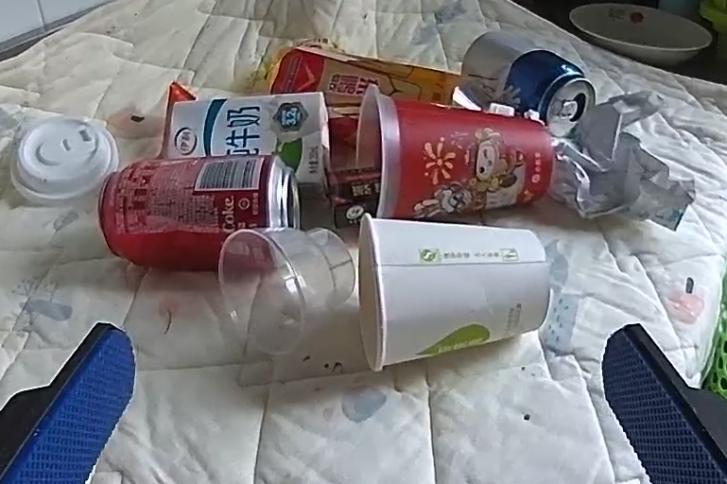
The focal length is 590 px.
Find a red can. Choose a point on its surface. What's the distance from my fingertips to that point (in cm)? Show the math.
Where the fingertips would meet: at (368, 318), depth ≈ 13.1 cm
Red can: at (166, 214), depth ≈ 31.0 cm
Ahead = object depth - fingertip depth = 31.0 - 13.1 = 17.9 cm
Right of the fingertips ≈ -11.2 cm
Down from the fingertips ≈ -0.8 cm
Straight-line distance = √(ahead² + right² + down²) = √(17.9² + (-11.2)² + (-0.8)²) = 21.1 cm
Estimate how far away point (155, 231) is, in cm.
31.3
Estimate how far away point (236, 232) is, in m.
0.283
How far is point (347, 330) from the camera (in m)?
0.301
